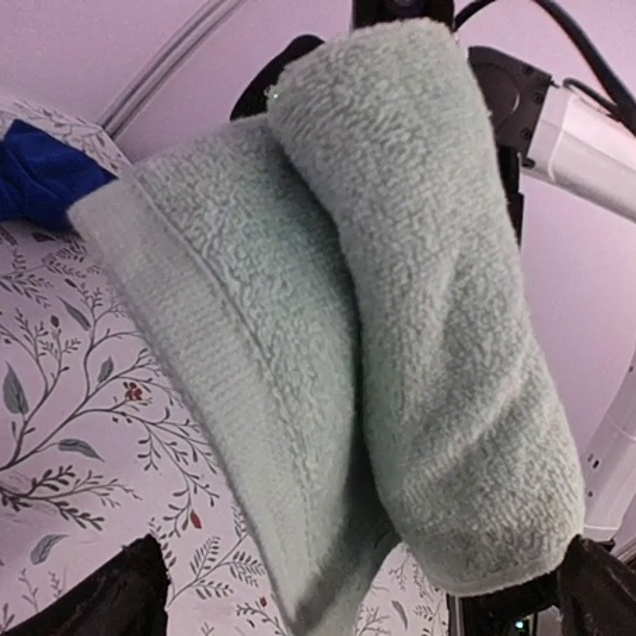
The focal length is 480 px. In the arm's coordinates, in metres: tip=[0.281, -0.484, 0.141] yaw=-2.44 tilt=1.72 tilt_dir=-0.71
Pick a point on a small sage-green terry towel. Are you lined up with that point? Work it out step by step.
Small sage-green terry towel: at (311, 259)
Going straight down, the gripper lands at: (363, 571)
Offset right in the picture ≈ -0.054 m
Offset up in the picture ≈ 0.006 m
Picture right, in the arm's axes = (cos(yaw), sin(yaw)) = (cos(-2.44), sin(-2.44)) = (-0.764, -0.645)
Picture up, in the arm's axes = (-sin(yaw), cos(yaw)) = (0.645, -0.764)
Move = offset right · picture right + offset up · picture up = -0.054 · (-0.764, -0.645) + 0.006 · (0.645, -0.764) = (0.045, 0.030) m
Goal = tip + move = (0.281, -0.484) + (0.045, 0.030) = (0.326, -0.454) m
Distance to move = √(0.045² + 0.030²) = 0.054 m
Lined up (within 0.02 m)? 0.054 ≥ 0.02, so no
